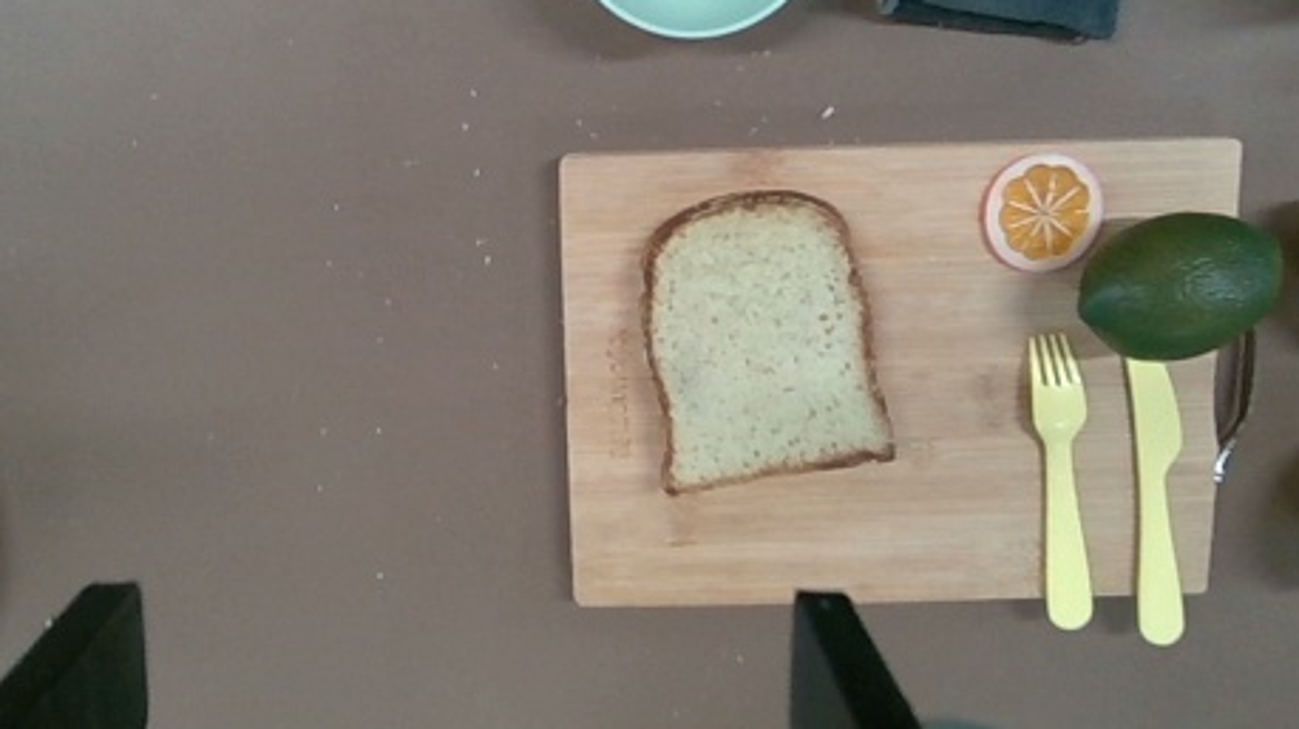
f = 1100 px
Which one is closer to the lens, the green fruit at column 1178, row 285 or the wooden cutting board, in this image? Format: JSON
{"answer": "green fruit"}
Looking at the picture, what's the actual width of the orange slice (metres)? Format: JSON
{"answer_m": 0.055}
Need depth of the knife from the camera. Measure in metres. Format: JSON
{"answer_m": 0.540}
